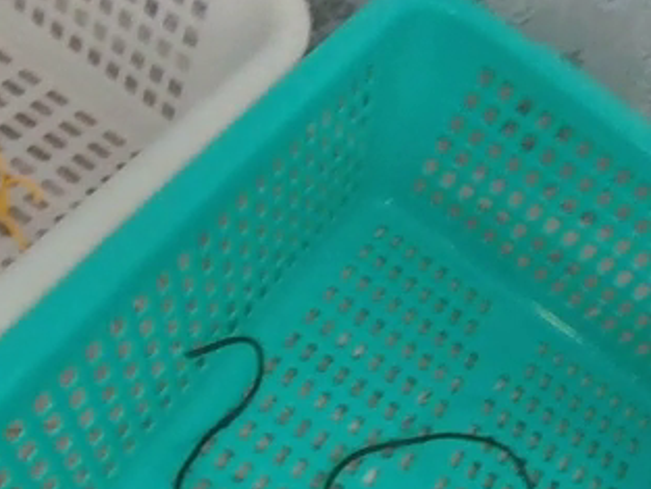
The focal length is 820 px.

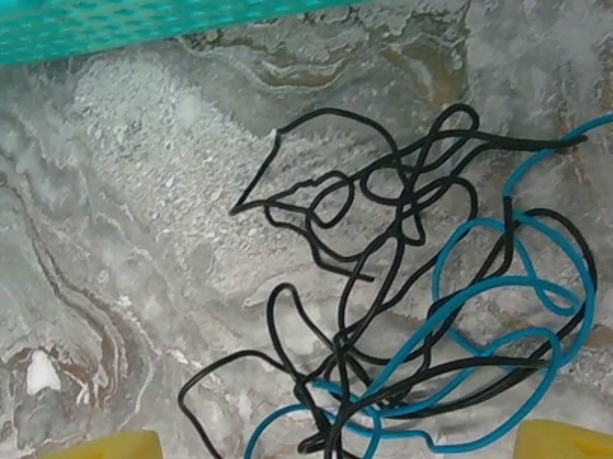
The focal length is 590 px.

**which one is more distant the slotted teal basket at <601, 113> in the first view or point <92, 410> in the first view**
the slotted teal basket at <601, 113> in the first view

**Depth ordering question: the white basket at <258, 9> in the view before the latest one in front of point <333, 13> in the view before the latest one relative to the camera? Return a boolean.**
true

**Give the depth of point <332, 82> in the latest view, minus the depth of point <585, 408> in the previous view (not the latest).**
-19.4 centimetres

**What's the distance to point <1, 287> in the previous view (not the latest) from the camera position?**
24.2 centimetres

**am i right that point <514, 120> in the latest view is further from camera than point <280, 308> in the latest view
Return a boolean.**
false

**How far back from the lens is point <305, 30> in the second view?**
19.1 centimetres

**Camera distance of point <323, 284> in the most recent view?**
18.1 centimetres

